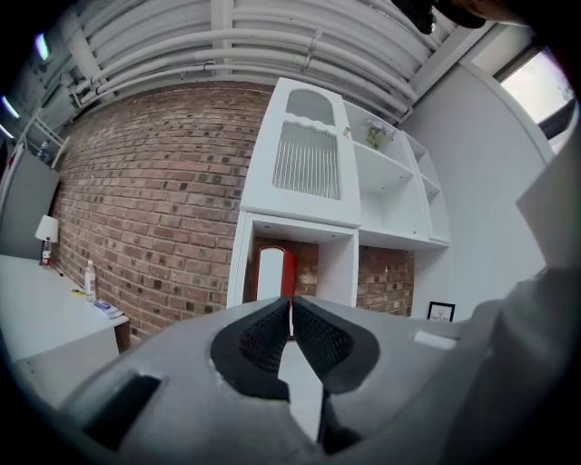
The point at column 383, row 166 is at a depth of 503 mm.
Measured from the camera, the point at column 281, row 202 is 298 mm away.
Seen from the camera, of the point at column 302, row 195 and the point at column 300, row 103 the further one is the point at column 300, row 103.
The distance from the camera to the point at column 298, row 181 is 324 mm.
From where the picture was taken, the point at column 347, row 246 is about 360 mm away.
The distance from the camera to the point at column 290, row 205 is 301 mm.
